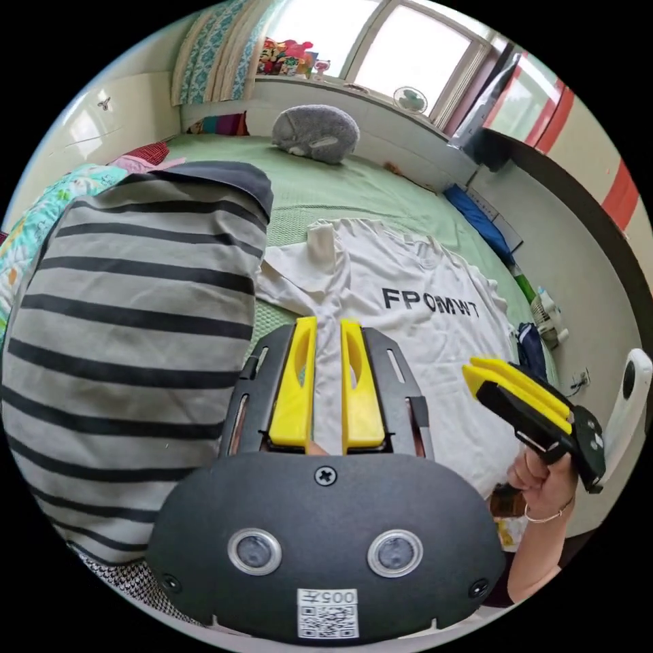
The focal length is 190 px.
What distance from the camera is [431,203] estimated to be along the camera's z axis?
79.7 cm

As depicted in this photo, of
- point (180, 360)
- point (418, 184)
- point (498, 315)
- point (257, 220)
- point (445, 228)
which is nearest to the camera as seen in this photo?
point (180, 360)

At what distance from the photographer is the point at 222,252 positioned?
124 millimetres

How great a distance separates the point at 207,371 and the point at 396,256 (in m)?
0.402

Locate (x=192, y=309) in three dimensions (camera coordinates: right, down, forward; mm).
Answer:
(-90, -14, 107)

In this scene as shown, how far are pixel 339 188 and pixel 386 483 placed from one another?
2.340ft

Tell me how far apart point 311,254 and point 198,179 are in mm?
218

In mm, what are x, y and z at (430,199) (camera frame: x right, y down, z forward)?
(568, -735, 832)

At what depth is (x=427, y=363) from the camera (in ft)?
0.941

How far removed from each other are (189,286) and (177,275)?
0.013m

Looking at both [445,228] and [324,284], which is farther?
[445,228]

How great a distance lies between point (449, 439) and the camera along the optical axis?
9.22 inches

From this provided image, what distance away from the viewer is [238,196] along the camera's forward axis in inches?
5.18

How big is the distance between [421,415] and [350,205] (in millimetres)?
565

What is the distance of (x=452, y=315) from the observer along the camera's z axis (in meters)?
0.351

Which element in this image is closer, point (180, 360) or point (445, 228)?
point (180, 360)

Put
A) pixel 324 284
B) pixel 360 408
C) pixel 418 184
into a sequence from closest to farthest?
1. pixel 360 408
2. pixel 324 284
3. pixel 418 184

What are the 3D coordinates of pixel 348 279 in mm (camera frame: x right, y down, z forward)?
(32, -83, 305)

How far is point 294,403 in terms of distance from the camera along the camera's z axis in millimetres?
73

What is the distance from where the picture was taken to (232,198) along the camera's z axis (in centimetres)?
12.9

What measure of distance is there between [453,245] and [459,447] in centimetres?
64.0

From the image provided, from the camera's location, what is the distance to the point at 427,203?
77.1 cm
